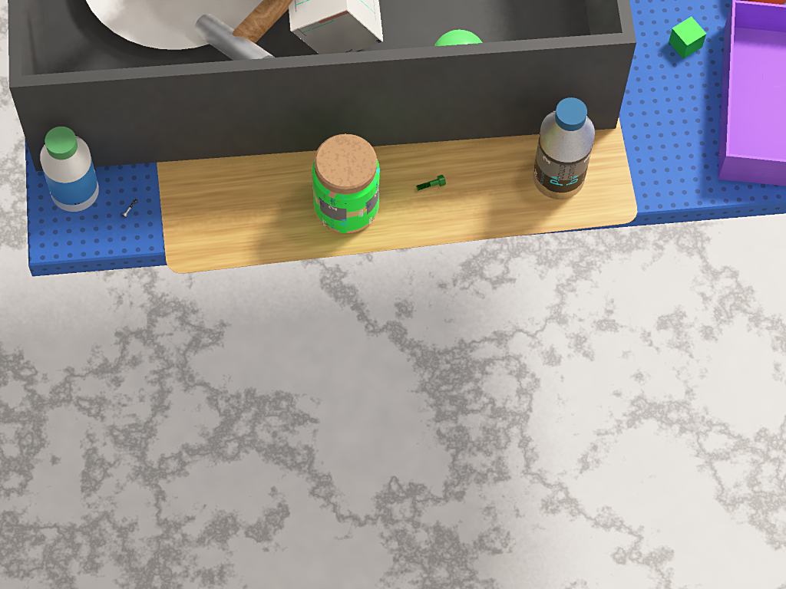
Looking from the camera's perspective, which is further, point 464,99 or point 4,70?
point 4,70

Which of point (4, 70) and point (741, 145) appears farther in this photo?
point (4, 70)

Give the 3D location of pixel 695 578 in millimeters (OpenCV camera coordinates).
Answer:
(428, 402, 2814)

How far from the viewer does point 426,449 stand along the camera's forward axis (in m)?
2.888

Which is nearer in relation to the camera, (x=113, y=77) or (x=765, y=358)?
(x=113, y=77)

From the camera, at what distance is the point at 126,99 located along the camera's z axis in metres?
1.925

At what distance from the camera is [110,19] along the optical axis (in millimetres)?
2090

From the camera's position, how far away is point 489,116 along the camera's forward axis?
2.021 m

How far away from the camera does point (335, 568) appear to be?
2.812 m

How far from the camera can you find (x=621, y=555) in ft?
9.273

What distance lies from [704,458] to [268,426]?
635mm

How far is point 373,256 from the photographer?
3014mm

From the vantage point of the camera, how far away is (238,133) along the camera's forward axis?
2006 millimetres

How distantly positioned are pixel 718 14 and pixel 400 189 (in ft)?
1.317

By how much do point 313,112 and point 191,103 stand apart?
123mm

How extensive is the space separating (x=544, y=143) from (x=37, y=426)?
47.24 inches

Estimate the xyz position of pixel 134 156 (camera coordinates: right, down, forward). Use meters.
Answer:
(-0.263, -0.140, 2.031)
